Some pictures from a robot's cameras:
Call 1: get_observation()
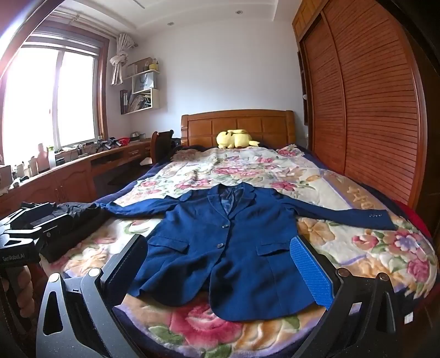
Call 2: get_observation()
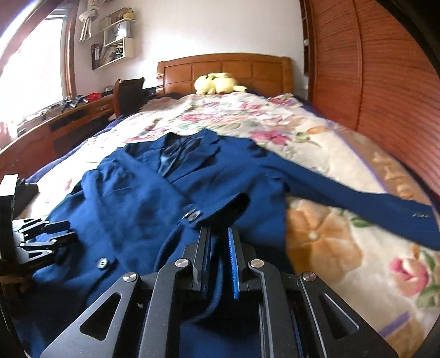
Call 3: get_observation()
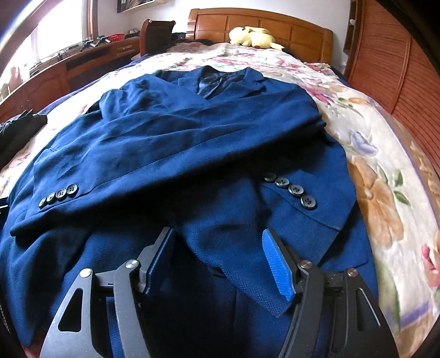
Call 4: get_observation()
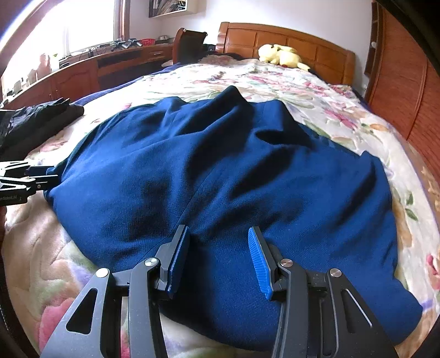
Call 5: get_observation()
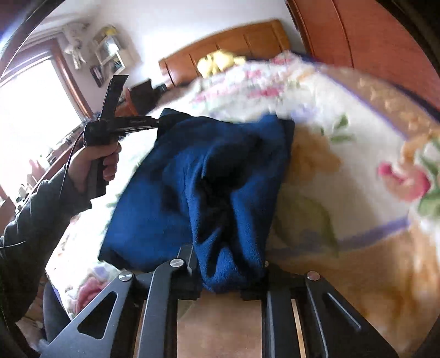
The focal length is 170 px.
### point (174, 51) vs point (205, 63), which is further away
point (174, 51)

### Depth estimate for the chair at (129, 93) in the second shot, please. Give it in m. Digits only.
1.09

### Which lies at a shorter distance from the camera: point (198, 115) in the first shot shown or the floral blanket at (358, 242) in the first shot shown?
floral blanket at (358, 242) in the first shot shown

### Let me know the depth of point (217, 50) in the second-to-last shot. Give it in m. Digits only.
1.32

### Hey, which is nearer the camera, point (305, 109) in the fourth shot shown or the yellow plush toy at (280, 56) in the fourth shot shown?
point (305, 109) in the fourth shot shown

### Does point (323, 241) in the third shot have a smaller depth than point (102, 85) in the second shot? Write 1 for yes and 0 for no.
1

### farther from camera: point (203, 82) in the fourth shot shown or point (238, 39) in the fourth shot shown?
point (238, 39) in the fourth shot shown

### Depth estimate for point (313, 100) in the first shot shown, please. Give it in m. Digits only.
1.35

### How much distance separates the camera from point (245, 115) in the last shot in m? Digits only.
0.46

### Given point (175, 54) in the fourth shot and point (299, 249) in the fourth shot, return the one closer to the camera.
point (299, 249) in the fourth shot

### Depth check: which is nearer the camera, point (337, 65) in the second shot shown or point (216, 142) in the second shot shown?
point (216, 142) in the second shot shown

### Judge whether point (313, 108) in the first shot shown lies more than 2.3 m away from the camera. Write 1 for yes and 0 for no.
0

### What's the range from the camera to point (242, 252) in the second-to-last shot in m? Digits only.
0.12

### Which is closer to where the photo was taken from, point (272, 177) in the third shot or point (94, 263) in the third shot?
point (94, 263) in the third shot

